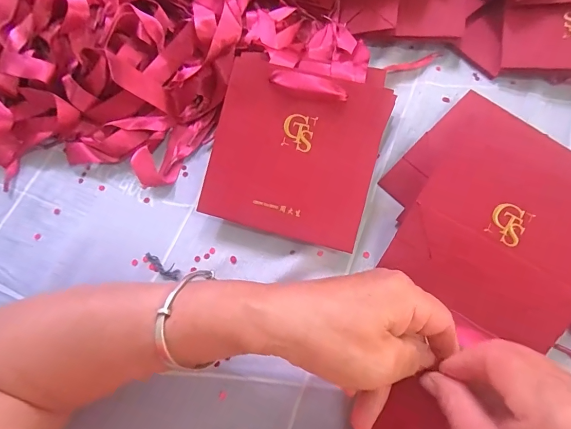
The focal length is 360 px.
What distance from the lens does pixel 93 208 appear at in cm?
35.4

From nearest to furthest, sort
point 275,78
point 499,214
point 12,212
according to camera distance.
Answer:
point 499,214
point 275,78
point 12,212

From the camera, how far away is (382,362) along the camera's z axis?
18.1cm

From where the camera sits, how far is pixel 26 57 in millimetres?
364

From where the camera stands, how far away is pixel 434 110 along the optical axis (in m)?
0.35

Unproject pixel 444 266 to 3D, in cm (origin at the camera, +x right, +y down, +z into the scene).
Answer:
(12.5, 4.1, 27.0)

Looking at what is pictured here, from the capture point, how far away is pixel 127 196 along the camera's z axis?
0.35m

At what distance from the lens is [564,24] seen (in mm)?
332

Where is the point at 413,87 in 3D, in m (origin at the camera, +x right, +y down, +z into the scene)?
(0.138, -0.136, 0.363)

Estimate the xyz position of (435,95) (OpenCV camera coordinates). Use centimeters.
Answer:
(16.0, -12.6, 35.7)

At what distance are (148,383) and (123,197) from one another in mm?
168

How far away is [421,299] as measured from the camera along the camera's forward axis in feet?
0.66

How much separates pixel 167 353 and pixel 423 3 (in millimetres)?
409

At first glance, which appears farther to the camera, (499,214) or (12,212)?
(12,212)

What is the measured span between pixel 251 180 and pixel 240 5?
22.8 centimetres

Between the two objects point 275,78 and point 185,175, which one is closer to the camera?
point 275,78

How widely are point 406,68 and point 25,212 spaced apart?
1.338ft

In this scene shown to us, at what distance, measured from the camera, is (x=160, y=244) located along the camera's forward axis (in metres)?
0.34

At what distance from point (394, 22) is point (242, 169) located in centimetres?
23.5

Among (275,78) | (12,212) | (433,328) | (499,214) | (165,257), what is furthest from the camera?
(12,212)

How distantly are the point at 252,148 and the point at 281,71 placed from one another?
0.230ft

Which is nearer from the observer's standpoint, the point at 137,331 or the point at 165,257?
the point at 137,331

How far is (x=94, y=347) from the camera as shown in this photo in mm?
220
